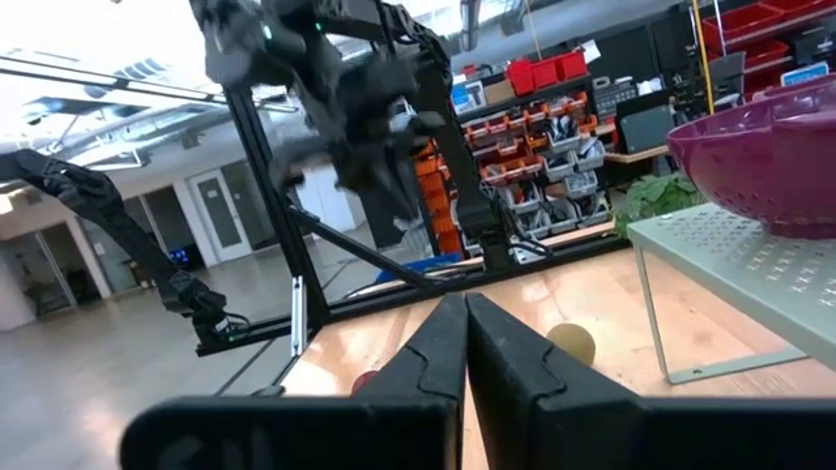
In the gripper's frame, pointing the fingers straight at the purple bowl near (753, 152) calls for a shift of 14.9 cm to the right and 2.4 cm up.
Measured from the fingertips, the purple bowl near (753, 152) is 18.6 cm away.
